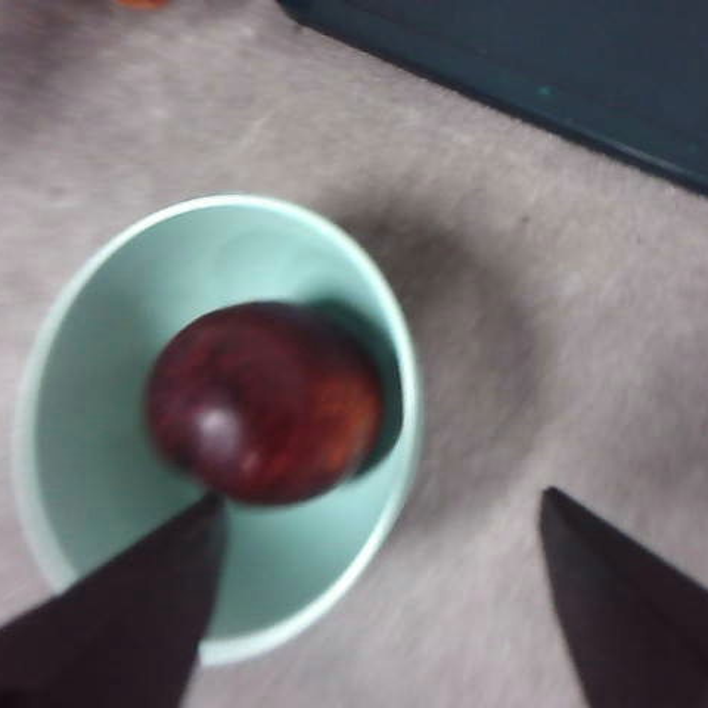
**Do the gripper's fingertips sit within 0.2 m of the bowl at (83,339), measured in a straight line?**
yes

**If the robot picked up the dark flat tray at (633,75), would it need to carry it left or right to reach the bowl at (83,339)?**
left

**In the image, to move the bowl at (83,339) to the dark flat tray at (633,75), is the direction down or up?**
up

